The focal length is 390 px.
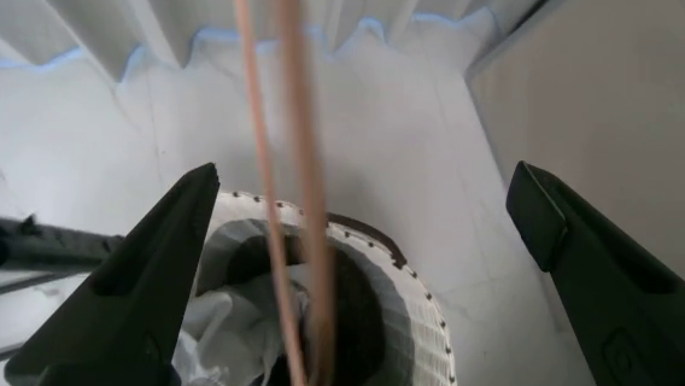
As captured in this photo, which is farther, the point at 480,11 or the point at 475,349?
the point at 480,11

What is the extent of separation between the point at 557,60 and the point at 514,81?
13.9 cm

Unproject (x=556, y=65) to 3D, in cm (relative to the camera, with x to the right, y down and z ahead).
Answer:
(51.2, -30.5, 93.3)

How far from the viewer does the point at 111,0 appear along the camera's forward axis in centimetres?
81.6

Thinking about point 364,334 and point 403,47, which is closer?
point 364,334

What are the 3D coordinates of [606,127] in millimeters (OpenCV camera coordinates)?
(573, -144, 852)

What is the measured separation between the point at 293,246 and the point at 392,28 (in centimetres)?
70.2

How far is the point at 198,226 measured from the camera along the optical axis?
0.590 feet

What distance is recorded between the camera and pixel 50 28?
2.985 feet

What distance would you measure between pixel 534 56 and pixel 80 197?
3.917 feet

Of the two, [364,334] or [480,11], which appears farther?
[480,11]

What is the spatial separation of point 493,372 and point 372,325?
1.367ft

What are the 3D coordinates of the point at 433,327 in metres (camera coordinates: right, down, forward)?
(0.139, 0.206, 0.608)

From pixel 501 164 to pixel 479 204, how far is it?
14.0 centimetres

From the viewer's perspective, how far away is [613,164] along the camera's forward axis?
85.3cm

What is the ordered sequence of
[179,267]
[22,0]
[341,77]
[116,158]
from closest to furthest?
1. [179,267]
2. [22,0]
3. [116,158]
4. [341,77]

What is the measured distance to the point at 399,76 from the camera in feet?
3.896

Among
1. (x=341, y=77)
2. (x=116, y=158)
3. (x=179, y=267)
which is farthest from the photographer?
(x=341, y=77)

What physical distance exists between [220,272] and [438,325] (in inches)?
17.38

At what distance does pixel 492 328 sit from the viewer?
107.3 cm

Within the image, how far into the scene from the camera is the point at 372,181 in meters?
1.098

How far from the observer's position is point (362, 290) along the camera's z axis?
0.893 meters

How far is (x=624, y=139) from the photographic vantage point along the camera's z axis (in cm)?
81.9
